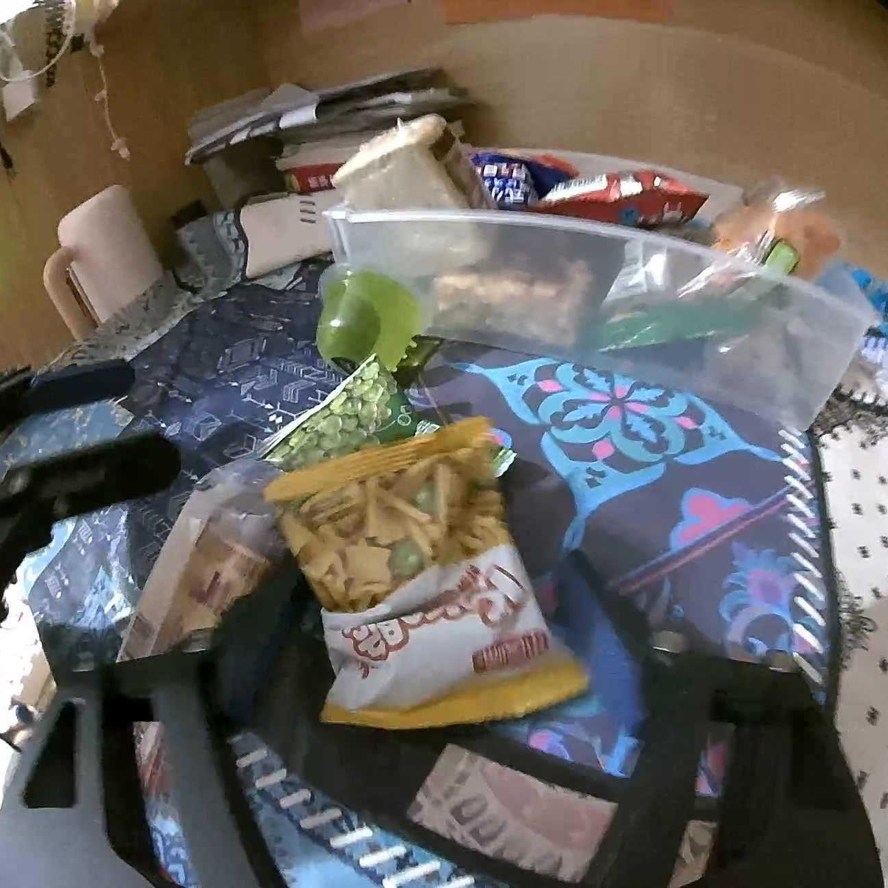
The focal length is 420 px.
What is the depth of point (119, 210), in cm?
25.3
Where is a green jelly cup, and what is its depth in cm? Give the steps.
Position in the image: (369, 322)
Opposite edges: (320, 317), (420, 328)
Size in pixels = sqrt((420 - 320)**2 + (328 - 317)**2) = 101 px
Physical size ~ 4.7 cm
Depth = focal length * physical size / size in pixels = 420 * 4.7 / 101 = 19.5 cm
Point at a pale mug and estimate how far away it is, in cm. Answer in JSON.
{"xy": [102, 253], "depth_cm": 25.8}
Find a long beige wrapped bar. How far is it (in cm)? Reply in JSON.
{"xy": [205, 581], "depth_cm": 10.6}
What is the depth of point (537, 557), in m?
0.125
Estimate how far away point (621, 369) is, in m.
0.178
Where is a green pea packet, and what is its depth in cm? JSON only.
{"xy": [355, 410], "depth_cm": 14.9}
